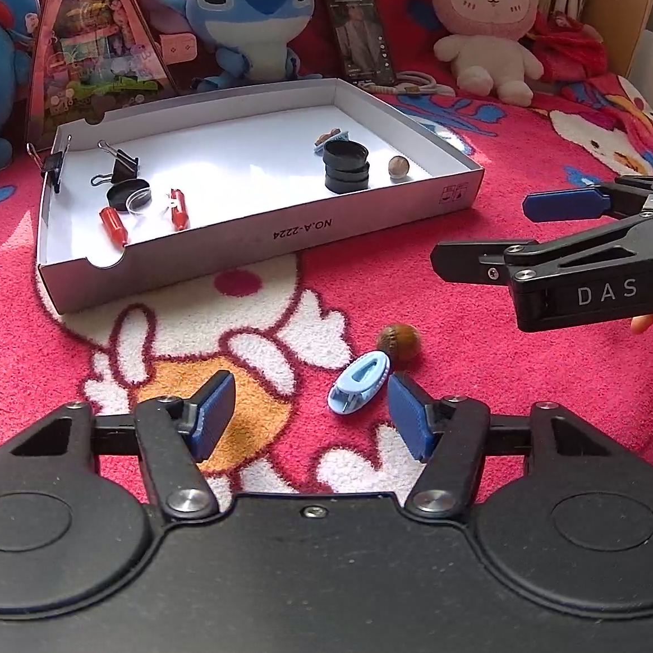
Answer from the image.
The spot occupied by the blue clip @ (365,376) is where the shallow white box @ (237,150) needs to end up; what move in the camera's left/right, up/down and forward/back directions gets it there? right: 8.9 cm; down: 15.3 cm; back: 16.8 cm
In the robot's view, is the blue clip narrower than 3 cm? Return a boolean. true
